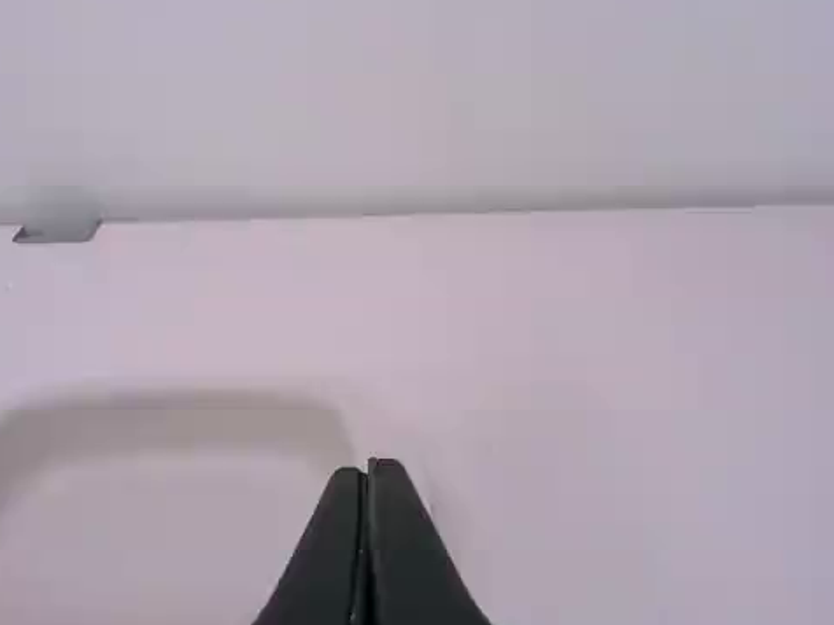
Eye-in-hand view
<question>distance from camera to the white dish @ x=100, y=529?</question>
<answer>31.5 cm.</answer>
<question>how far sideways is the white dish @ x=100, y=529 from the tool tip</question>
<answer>12.3 cm left.</answer>
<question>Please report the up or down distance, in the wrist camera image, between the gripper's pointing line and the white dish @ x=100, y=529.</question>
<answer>18.1 cm down.</answer>
